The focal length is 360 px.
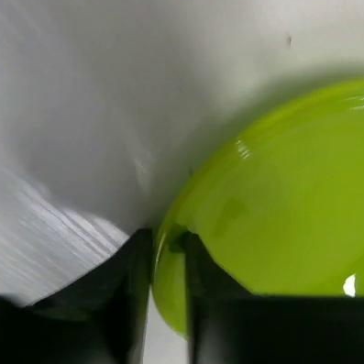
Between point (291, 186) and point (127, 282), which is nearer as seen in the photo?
point (127, 282)

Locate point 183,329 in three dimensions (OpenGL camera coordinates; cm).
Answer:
(0.1, -7.3, -17.5)

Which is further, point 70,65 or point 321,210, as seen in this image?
point 321,210

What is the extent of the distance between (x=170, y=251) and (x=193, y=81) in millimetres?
68

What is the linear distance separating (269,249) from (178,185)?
6.2cm

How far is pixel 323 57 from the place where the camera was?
0.407ft

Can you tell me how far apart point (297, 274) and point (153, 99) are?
12.6cm

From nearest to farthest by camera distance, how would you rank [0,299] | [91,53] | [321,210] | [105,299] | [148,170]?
1. [0,299]
2. [105,299]
3. [91,53]
4. [148,170]
5. [321,210]

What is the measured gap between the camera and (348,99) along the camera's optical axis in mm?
129

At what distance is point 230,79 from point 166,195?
0.160 feet

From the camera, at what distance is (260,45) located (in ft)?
0.378

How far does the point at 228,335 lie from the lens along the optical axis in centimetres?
3.3

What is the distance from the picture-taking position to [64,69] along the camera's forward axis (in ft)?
0.338

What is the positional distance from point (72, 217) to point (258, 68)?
84 mm

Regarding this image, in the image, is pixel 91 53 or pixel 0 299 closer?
pixel 0 299

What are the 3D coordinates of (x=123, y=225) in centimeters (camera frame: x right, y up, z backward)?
(-2.3, -1.7, -14.1)

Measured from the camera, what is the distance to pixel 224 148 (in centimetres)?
13.2

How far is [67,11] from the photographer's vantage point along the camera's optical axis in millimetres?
95

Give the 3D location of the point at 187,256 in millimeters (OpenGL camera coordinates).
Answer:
(2, -23, -112)

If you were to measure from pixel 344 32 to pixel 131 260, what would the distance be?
0.332ft

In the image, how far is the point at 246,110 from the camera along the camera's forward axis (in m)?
0.127

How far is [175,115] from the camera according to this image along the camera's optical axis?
12.1 centimetres

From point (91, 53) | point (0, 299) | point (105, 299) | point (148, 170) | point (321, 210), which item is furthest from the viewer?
point (321, 210)
